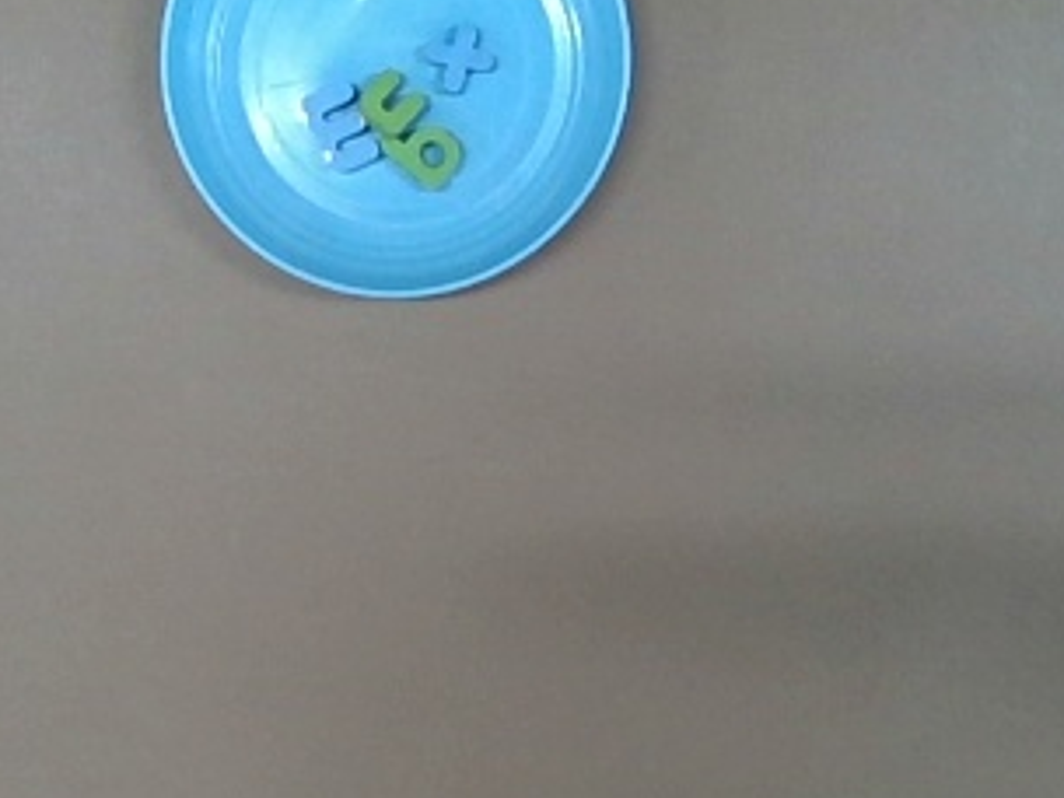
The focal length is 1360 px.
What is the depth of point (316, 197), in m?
0.599
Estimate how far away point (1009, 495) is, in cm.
61.5
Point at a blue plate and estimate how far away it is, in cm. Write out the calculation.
Pixel: (295, 197)
Opposite edges: (159, 59), (631, 59)
Size in the image = 631 - 159 = 472 px
Physical size: about 20.1 cm
Depth = focal length * physical size / size in the image = 1360 * 20.1 / 472 = 57.9 cm
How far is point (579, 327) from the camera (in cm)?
61.0
